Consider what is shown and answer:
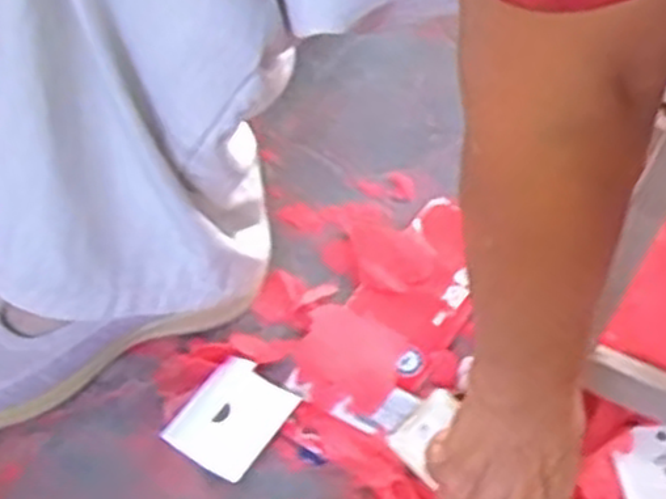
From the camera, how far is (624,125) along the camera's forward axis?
1.003ft

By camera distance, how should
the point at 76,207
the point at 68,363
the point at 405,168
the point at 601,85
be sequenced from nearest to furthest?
1. the point at 601,85
2. the point at 76,207
3. the point at 68,363
4. the point at 405,168

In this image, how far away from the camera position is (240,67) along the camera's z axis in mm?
394

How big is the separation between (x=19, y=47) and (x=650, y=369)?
44.1 centimetres

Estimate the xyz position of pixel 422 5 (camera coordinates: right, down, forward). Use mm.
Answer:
(37, -101, 385)

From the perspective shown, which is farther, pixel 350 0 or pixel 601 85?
pixel 350 0

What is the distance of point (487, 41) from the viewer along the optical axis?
11.35 inches

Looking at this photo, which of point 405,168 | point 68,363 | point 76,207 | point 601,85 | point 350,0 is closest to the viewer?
point 601,85

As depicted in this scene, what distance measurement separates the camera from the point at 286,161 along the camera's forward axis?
0.713 m

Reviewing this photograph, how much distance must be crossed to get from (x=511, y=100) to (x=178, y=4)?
0.504ft

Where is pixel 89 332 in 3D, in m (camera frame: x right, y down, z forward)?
(-0.147, 0.050, 0.551)

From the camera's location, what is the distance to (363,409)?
593mm

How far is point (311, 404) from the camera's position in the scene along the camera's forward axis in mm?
587

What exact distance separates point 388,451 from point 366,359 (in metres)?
0.066

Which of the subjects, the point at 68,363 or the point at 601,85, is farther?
the point at 68,363

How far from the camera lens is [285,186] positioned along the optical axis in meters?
0.696

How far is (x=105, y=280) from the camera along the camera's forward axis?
0.522 metres

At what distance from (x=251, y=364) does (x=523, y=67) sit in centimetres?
35.5

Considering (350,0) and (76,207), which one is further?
(76,207)

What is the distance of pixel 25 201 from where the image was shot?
0.464 m

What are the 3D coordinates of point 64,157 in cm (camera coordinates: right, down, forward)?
(-13.4, -4.6, 45.8)

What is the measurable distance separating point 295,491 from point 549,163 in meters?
0.321

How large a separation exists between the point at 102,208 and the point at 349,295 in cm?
20.9
